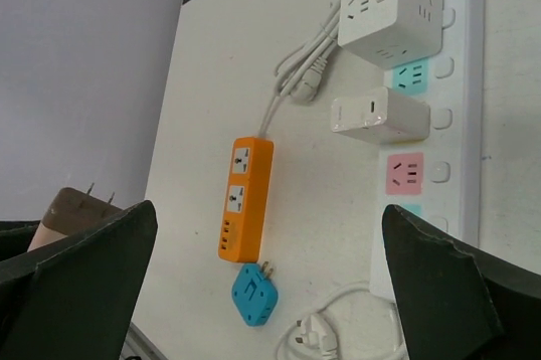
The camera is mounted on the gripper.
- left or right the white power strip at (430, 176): right
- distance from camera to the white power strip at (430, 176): 30 cm
